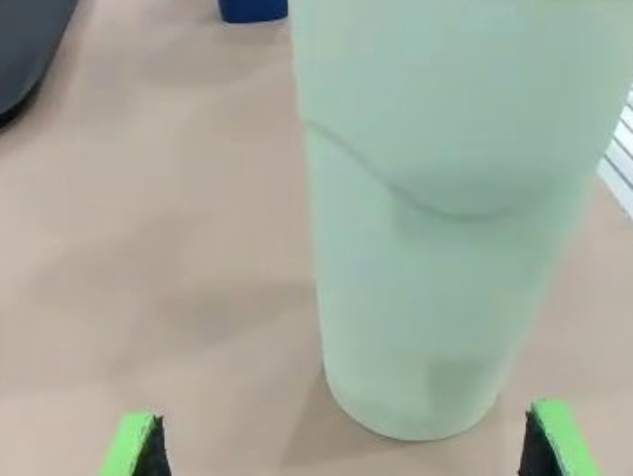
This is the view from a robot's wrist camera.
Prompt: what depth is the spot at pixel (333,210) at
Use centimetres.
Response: 15.8

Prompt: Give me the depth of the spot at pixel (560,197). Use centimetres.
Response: 13.8

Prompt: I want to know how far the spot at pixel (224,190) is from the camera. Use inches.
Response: 12.5

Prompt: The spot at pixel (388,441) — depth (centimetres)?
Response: 21.4

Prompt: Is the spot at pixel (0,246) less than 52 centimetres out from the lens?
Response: Yes.

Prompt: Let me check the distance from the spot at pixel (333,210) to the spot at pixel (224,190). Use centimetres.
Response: 16.8

